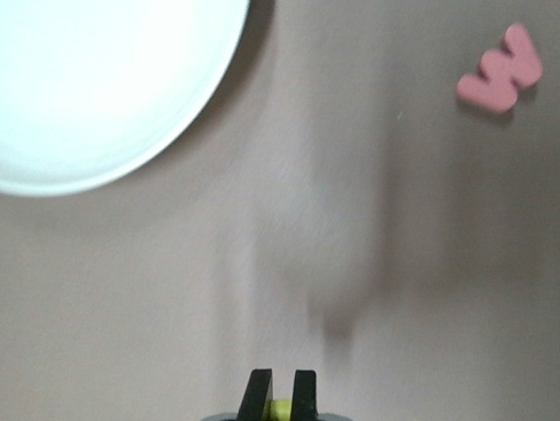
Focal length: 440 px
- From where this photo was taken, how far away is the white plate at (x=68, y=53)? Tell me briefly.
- 0.219 m, roughly.
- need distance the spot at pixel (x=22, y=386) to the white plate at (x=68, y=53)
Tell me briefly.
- About 0.174 m, straight-line.
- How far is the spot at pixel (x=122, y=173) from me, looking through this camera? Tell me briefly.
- Depth: 0.197 m.
